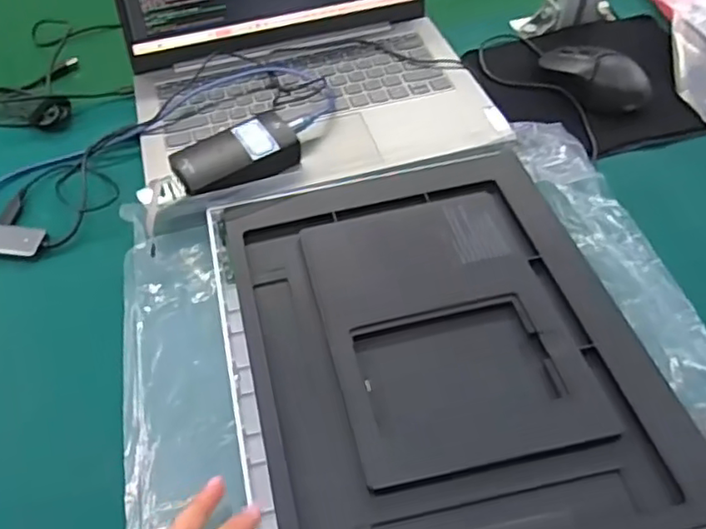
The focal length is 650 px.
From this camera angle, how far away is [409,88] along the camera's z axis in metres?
0.635

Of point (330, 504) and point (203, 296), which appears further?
point (203, 296)

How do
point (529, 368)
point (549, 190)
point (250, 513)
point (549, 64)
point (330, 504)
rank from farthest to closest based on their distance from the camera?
point (549, 64)
point (549, 190)
point (529, 368)
point (330, 504)
point (250, 513)

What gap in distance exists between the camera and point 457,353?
0.450 m

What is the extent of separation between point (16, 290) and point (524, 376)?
0.384 m

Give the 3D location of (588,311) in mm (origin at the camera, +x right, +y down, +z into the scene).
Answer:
(155, 30, 461)

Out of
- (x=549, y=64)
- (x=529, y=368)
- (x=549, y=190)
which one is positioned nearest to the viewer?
(x=529, y=368)

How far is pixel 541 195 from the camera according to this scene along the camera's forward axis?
0.546 m

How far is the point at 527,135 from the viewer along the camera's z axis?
1.934ft

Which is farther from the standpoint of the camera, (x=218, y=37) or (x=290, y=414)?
(x=218, y=37)

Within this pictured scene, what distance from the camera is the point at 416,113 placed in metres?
0.607

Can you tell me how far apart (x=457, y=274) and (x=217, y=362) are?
0.183 m

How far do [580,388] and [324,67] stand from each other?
1.297ft

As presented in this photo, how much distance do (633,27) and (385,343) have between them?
48.0cm

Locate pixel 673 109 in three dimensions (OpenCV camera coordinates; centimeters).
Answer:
(29.5, -14.6, 63.6)

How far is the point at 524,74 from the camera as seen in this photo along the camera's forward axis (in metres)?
0.660

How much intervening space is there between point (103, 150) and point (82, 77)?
7.51 inches

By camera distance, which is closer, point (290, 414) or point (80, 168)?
point (290, 414)

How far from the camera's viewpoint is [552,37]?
700 millimetres

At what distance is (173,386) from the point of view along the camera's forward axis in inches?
17.67

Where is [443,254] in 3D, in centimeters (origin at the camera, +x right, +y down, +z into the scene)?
(6.4, -0.8, 49.1)

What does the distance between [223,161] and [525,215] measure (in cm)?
24.3

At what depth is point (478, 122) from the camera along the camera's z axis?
0.594m
